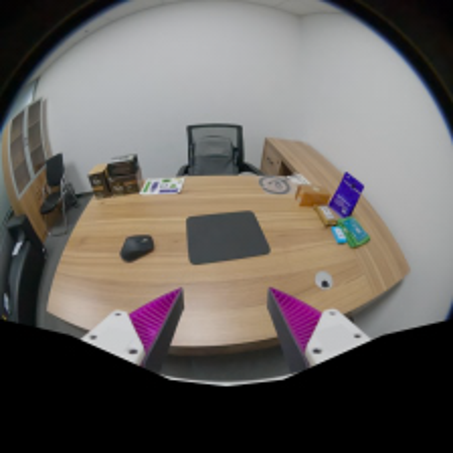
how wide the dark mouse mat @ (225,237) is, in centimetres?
24.6 cm
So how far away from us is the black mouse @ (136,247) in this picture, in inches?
18.9 in
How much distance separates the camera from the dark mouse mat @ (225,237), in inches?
22.9 in
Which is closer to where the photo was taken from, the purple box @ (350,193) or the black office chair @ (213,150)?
the purple box
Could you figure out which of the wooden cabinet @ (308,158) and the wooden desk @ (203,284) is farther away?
the wooden cabinet
